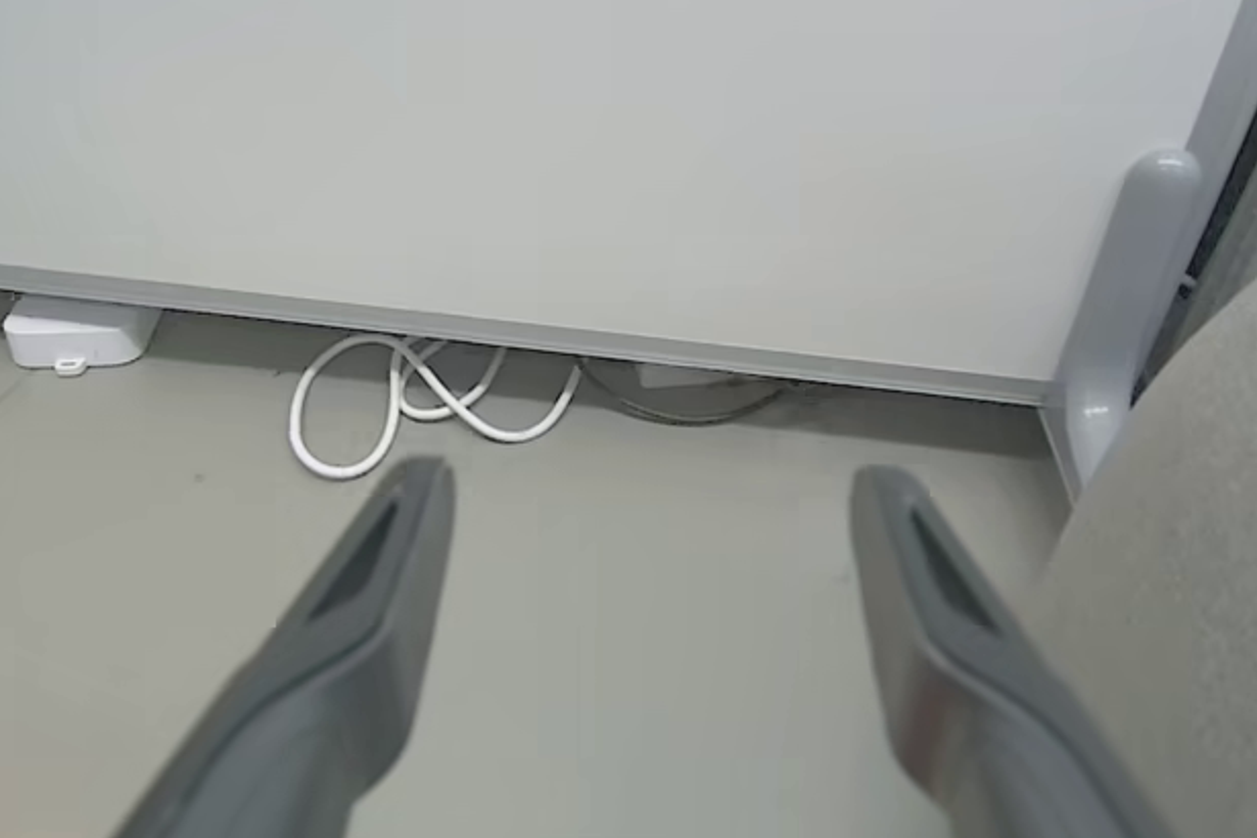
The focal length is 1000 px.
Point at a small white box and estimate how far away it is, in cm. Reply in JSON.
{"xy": [64, 332], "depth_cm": 72.3}
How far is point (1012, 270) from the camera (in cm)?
59.5
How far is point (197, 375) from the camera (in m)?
0.734
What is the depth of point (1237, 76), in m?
0.509
